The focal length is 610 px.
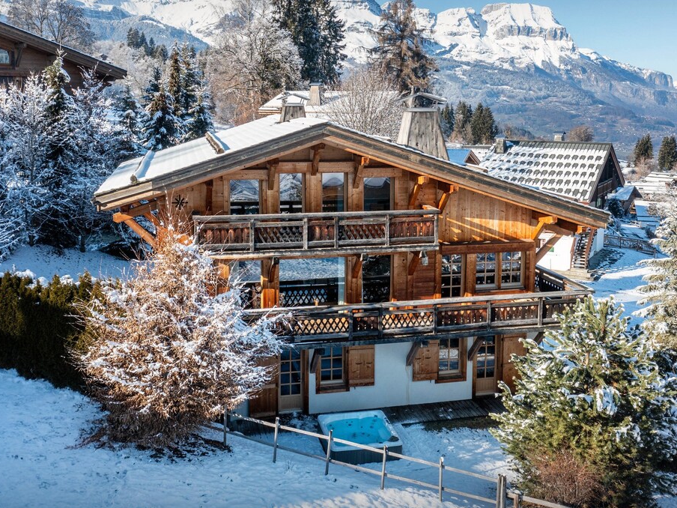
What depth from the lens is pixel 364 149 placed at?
17.8 metres

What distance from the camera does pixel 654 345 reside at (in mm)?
16445

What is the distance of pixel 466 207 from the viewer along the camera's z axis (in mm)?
19957

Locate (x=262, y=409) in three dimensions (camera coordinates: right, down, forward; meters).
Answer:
(-2.36, 4.84, 19.37)

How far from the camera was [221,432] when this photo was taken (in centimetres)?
1664

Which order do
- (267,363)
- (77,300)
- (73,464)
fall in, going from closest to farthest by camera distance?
(73,464)
(77,300)
(267,363)

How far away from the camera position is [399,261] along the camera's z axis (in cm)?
1996

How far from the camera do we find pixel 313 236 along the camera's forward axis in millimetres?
17968

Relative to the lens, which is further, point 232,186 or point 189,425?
point 232,186

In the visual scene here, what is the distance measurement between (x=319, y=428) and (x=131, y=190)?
868 centimetres

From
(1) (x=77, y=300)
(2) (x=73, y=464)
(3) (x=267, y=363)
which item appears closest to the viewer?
(2) (x=73, y=464)

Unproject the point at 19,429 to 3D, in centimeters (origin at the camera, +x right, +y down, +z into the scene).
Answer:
(-740, 407, 1465)

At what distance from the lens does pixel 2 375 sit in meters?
16.8

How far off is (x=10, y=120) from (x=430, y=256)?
22.1m

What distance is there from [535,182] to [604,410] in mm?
27942

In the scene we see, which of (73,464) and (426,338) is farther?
(426,338)

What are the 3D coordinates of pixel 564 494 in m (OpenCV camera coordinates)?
(5.40, 5.72, 14.62)

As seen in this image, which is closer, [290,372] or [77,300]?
[77,300]

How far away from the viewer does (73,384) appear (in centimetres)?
1648

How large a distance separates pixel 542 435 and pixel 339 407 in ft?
23.1

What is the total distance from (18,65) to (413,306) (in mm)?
30756

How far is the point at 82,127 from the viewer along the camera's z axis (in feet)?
103

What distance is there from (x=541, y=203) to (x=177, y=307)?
11.6 meters
